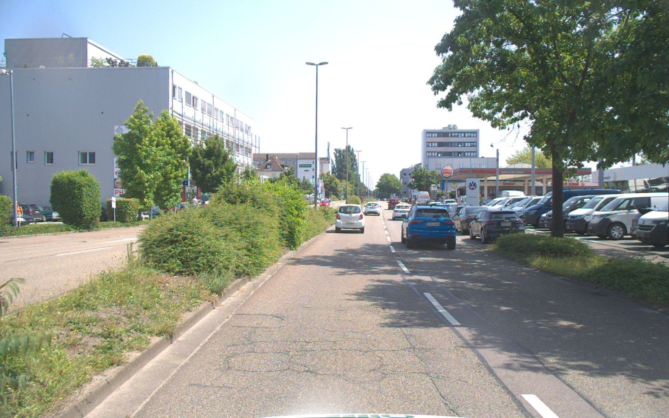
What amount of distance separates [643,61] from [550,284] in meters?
4.96

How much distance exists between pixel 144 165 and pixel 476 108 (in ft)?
75.3

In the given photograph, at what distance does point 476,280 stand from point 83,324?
8887 millimetres

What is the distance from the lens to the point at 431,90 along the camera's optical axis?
20345 mm

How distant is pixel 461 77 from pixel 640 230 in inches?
335

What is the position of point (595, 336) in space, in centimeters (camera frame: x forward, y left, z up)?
(713, -324, -158)

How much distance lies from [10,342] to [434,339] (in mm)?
4651

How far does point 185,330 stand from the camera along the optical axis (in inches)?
264

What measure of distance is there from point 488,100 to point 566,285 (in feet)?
39.8

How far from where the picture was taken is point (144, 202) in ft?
121

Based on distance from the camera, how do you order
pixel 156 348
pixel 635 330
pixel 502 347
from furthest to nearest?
pixel 635 330 → pixel 502 347 → pixel 156 348

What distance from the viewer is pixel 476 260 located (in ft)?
56.7

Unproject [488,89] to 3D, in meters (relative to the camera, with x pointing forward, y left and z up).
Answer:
(21.93, -5.79, 4.30)

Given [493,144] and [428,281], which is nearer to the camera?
[428,281]

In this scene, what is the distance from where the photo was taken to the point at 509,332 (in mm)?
7277

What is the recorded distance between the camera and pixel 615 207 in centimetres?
2517

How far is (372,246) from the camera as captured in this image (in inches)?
873

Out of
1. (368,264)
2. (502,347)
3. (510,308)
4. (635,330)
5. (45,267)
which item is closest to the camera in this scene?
(502,347)

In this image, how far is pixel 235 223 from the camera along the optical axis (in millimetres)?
11717

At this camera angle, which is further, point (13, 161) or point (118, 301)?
point (13, 161)

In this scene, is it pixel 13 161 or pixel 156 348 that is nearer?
pixel 156 348

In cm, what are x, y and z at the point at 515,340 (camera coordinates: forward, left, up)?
(683, -213, -157)

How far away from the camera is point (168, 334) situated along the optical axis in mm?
6129
